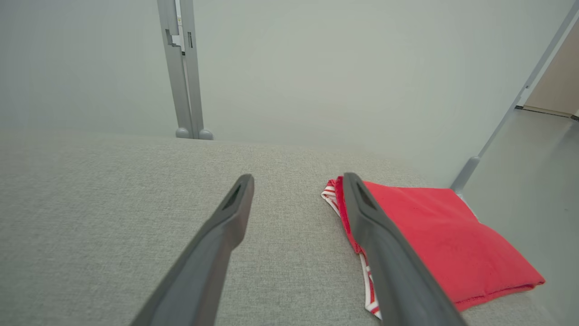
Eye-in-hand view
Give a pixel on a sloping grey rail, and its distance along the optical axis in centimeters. x=511, y=108, 68.6 centimetres
